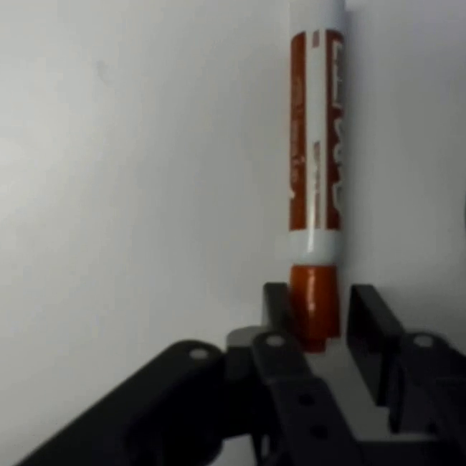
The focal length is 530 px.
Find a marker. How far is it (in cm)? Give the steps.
Pixel: (305, 223)
Edges: (290, 175), (341, 176)
Size in pixels = √((341 - 290)² + (176 - 175)²) = 51 px
Real size ≈ 1.6 cm
Depth = focal length · real size / size in pixels = 530 · 1.6 / 51 = 16.6 cm
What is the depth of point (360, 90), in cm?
18.1
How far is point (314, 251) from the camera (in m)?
0.17
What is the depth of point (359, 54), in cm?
18.1
